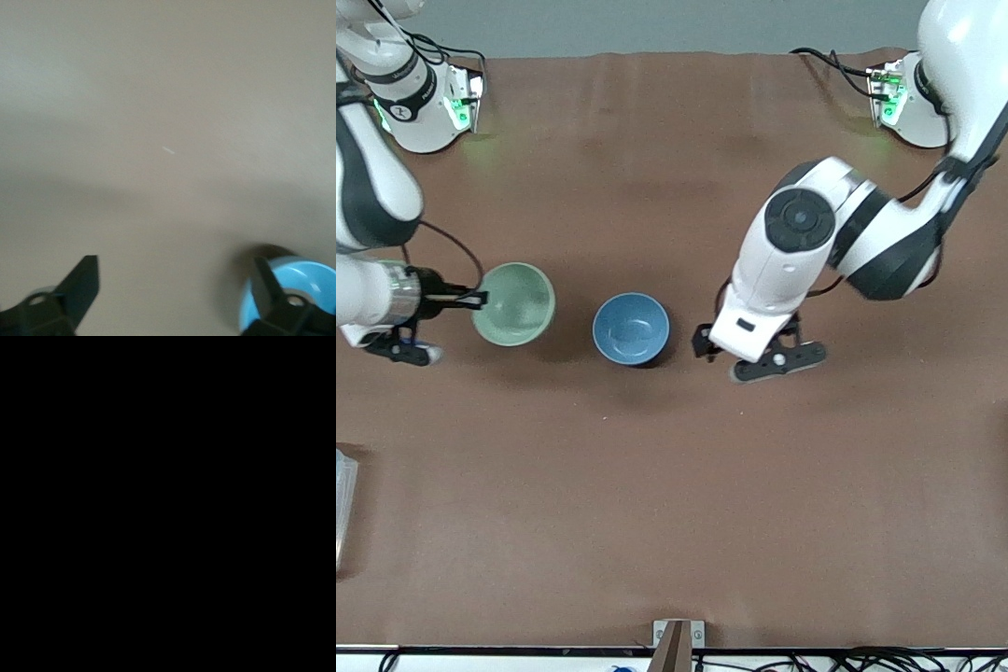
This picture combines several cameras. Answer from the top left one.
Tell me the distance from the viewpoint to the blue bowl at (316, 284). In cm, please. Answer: Depth: 30.2 centimetres.
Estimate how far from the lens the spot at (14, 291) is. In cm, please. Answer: Roughly 34.8 centimetres.
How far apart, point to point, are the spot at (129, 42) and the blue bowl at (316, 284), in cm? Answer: It's about 35.4 centimetres.
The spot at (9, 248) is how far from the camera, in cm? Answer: Roughly 34.1 centimetres from the viewpoint.
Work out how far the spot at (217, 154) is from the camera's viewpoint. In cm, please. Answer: Looks like 32.8 centimetres.
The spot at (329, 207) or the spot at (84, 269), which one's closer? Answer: The spot at (84, 269) is the nearer one.
